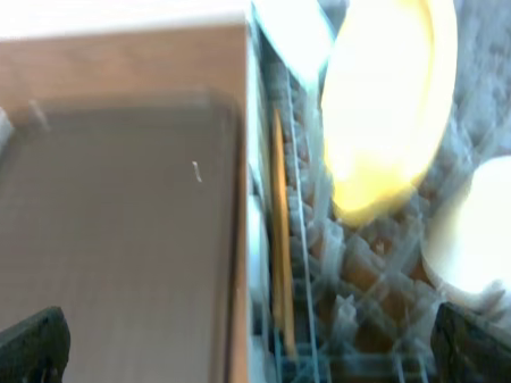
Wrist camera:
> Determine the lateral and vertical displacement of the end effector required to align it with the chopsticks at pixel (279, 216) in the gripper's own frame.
The in-plane displacement from the gripper axis to the chopsticks at pixel (279, 216) amounts to 3.2 centimeters to the right and 7.9 centimeters down.
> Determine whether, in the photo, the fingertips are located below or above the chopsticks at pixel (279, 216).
The fingertips appear below the chopsticks at pixel (279, 216) in the photo.
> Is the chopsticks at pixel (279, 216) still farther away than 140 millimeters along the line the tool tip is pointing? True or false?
true
